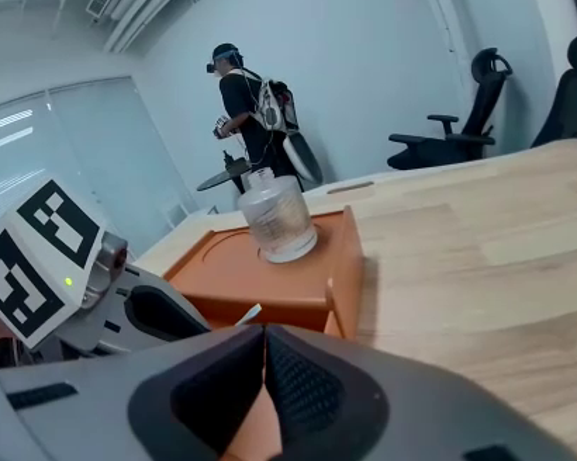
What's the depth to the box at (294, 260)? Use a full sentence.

The box at (294, 260) is at a depth of 8.8 in.

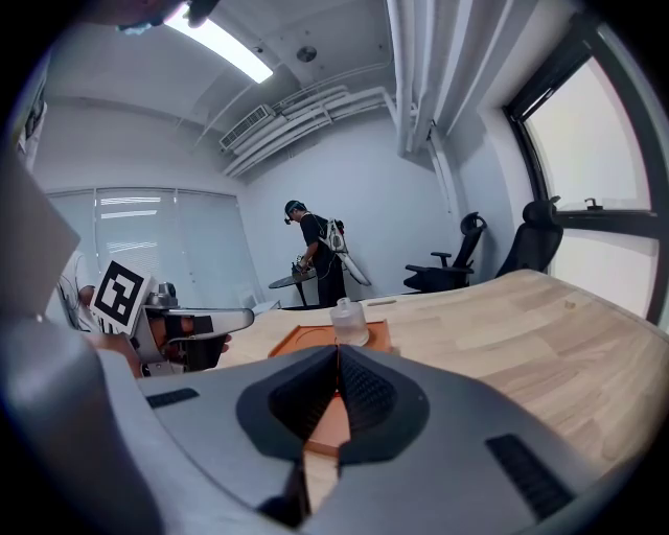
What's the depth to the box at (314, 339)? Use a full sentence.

The box at (314, 339) is at a depth of 14.0 in.

